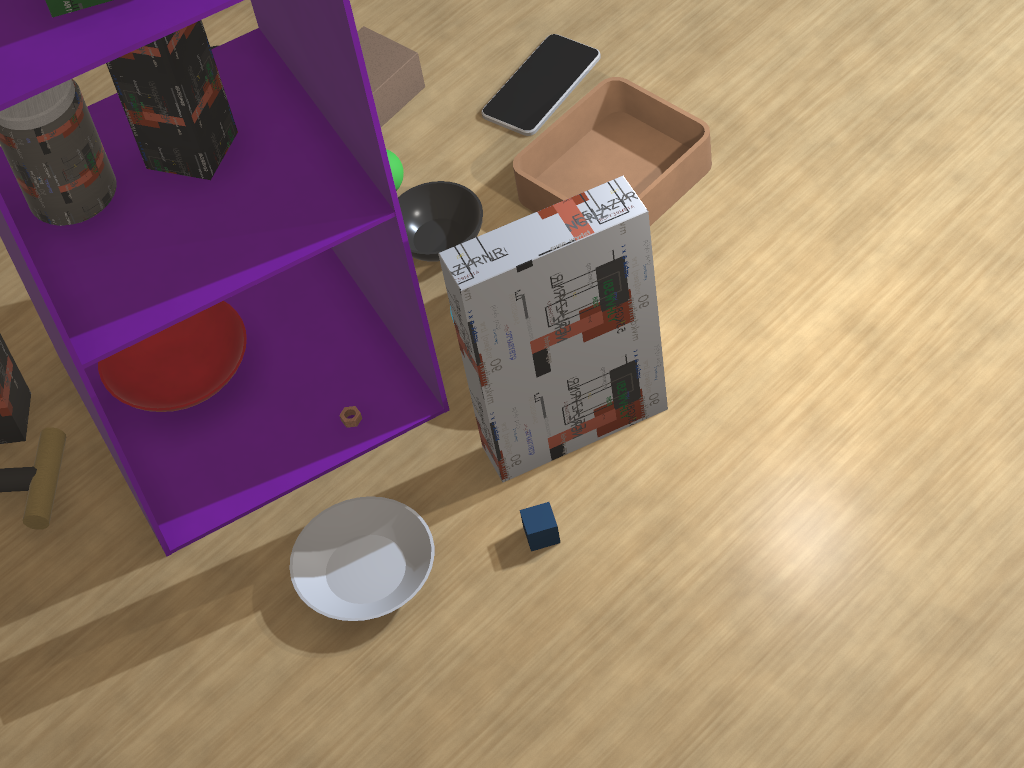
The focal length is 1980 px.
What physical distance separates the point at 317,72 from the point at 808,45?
28.49 inches

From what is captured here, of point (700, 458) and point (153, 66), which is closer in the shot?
point (153, 66)

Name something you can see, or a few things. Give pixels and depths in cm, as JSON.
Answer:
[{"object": "hammer", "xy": [38, 478], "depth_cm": 203.1}, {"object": "bowl", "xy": [439, 217], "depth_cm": 221.5}]

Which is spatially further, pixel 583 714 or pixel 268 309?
pixel 268 309

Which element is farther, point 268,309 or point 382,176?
point 268,309

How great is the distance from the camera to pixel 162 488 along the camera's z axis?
2.03 m

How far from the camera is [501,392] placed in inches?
74.13

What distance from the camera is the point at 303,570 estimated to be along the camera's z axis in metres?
1.93

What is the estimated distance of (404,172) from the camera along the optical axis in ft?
7.45

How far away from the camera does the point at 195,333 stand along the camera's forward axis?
2144 mm

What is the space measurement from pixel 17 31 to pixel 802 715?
2.958 ft

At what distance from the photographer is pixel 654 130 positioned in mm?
2259

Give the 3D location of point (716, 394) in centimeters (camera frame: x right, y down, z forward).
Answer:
(20.9, 1.1, 202.5)

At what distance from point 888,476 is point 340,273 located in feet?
2.11

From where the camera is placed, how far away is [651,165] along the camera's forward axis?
222.6cm

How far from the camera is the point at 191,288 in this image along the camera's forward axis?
178.3 cm

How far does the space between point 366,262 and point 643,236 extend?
368 millimetres

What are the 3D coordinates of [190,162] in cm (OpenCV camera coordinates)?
(-30.0, -20.7, 185.1)
